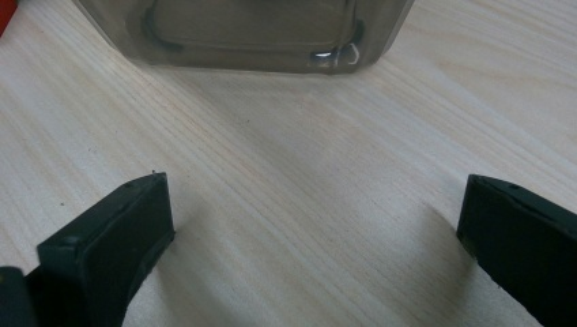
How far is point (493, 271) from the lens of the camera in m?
0.073

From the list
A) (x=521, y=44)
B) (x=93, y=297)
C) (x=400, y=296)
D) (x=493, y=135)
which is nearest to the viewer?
(x=93, y=297)

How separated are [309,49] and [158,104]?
0.070m

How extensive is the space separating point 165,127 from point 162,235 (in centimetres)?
5.2

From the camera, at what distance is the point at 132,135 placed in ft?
0.380

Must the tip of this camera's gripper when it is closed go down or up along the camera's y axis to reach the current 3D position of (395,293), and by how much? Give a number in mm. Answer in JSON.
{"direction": "down", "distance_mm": 33}

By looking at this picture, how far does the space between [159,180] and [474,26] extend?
15.6 centimetres

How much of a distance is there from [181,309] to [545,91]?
16.3 cm

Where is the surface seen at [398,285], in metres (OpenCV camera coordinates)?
(0.034, 0.038, 0.091)

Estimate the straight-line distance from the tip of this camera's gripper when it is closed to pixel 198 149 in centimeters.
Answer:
4.5

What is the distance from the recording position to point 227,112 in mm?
120

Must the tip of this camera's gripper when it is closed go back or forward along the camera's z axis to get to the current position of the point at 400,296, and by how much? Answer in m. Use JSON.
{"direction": "back", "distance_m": 0.023}

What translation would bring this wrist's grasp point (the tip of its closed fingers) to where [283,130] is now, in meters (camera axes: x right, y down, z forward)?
(-0.011, -0.019, 0.004)

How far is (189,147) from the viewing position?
113mm

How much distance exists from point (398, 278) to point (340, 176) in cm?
3.8

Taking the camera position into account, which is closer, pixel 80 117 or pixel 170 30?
pixel 80 117

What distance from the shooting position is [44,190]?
0.346 ft

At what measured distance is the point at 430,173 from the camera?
0.354 feet

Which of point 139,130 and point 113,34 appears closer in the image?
point 139,130

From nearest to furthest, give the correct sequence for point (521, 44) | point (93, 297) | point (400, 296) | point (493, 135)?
point (93, 297)
point (400, 296)
point (493, 135)
point (521, 44)

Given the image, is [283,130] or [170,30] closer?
[283,130]

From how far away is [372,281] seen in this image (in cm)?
9.2

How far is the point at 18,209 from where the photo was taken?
102 millimetres

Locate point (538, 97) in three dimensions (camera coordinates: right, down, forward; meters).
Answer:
(0.105, -0.027, 0.123)

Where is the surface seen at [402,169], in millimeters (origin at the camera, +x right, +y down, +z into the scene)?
(42, 2, 109)

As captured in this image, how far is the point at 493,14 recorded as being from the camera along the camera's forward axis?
0.479 ft
